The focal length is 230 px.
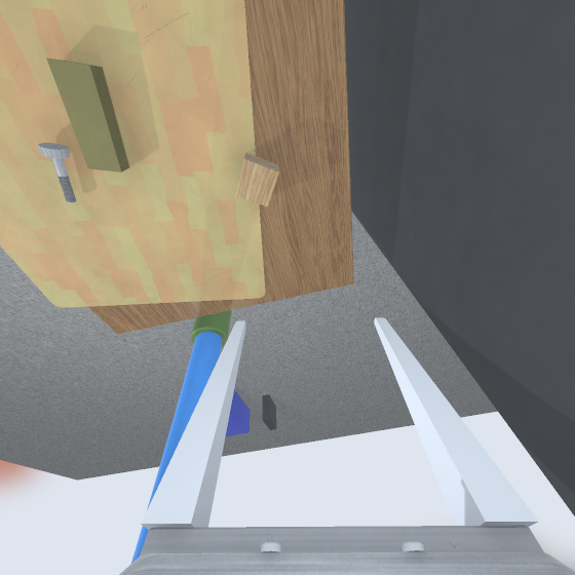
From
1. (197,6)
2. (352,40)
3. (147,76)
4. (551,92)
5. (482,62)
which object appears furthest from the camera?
(352,40)

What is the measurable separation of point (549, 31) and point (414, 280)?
345 mm

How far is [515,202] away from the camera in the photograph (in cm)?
22.2

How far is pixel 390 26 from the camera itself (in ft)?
1.178

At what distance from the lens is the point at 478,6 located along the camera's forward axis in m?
0.217

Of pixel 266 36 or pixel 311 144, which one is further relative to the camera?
pixel 311 144

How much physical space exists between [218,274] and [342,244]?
0.255 m

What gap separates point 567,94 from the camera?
16.7 cm

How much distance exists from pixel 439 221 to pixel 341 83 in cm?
22.9

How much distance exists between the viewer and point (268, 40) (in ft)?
0.889

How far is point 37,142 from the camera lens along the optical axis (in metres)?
0.313

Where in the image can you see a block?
(257, 180)

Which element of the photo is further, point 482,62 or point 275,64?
point 275,64

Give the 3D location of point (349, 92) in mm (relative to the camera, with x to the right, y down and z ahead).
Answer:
(157, -491, 591)

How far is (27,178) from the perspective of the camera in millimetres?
339

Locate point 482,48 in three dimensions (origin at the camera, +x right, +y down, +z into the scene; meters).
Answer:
(0.185, -0.227, 0.223)

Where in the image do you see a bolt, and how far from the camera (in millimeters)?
(60, 165), 316 millimeters

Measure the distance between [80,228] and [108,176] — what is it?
0.115 metres

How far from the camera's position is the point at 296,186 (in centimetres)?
37.8
